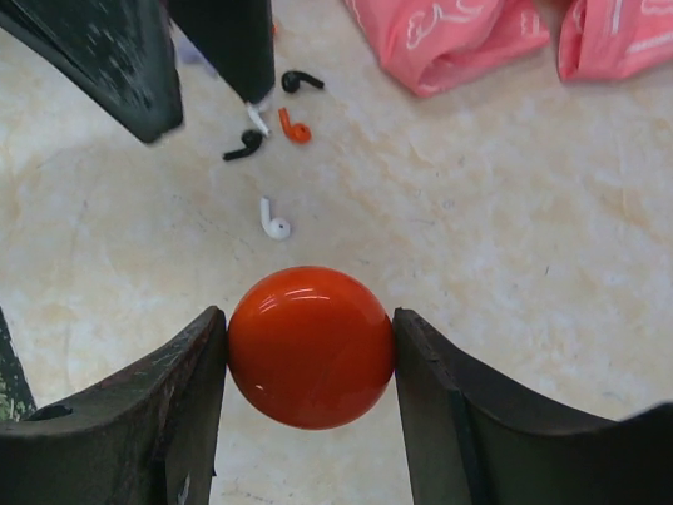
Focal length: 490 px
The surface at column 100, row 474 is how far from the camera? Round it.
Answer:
6 centimeters
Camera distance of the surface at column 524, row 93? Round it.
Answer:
41 centimeters
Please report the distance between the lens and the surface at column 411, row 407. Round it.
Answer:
12 centimeters
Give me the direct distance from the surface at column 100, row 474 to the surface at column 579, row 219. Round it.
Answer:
40 centimeters
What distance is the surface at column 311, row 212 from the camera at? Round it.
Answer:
35 centimeters
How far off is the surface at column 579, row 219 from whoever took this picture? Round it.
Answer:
39 centimeters
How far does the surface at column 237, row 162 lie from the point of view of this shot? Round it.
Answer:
35 centimeters
